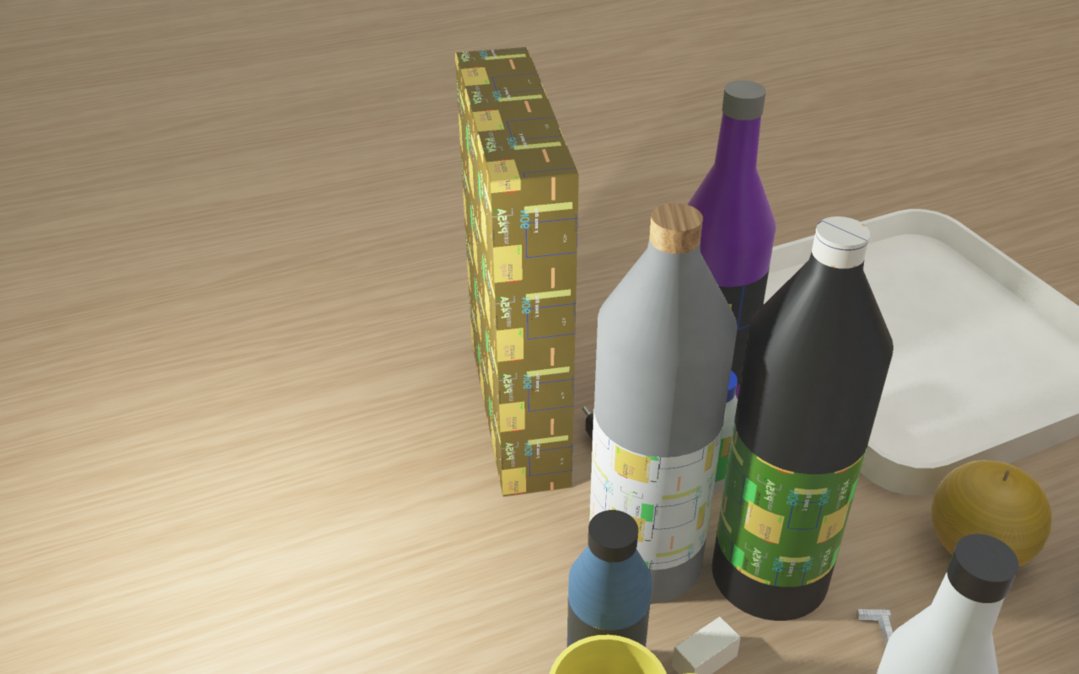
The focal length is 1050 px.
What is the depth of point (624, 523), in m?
0.628
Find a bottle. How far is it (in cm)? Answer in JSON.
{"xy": [609, 582], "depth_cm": 63.0}
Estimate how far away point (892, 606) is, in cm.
77.3
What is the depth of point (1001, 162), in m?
1.276
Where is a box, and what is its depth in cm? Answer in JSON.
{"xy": [520, 264], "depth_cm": 71.4}
